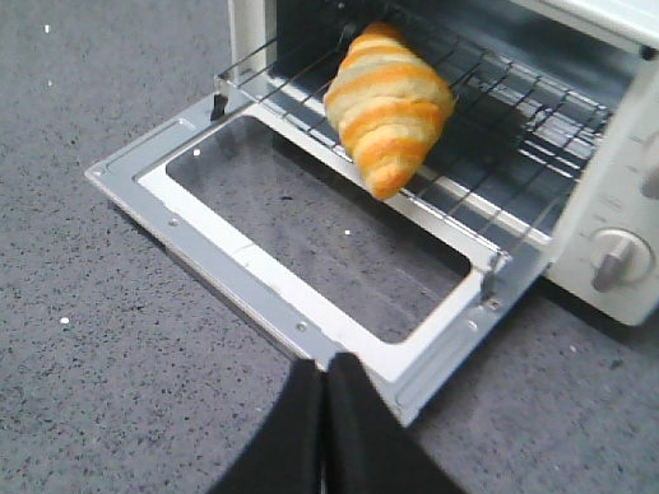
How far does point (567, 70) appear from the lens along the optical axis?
500 mm

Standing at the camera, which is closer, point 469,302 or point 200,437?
point 200,437

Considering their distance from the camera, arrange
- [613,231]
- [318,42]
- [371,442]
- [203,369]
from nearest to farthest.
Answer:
[371,442] → [613,231] → [203,369] → [318,42]

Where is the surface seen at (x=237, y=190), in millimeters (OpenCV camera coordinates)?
(-71, -44, 484)

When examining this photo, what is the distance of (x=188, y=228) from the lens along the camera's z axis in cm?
41.5

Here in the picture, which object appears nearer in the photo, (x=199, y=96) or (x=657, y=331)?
(x=657, y=331)

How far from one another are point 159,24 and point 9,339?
0.369m

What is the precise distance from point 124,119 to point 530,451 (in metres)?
0.408

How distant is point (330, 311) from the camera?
0.381 m

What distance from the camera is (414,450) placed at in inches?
3.21

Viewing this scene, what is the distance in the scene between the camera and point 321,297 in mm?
387

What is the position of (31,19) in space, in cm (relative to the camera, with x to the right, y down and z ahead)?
(-29.8, -22.8, 62.5)

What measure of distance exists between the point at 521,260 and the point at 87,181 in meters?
0.327

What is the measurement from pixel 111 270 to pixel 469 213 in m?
0.249

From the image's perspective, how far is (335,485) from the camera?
0.291 feet

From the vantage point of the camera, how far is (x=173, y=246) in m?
0.406

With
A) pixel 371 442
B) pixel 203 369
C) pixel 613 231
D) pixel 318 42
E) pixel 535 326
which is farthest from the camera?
pixel 318 42

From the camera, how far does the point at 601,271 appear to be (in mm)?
357

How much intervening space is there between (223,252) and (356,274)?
95 mm

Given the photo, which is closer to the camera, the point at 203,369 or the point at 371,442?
the point at 371,442

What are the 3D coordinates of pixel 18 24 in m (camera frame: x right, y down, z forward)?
(-0.307, -0.220, 0.618)

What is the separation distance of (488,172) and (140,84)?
12.69 inches

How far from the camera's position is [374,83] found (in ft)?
1.284
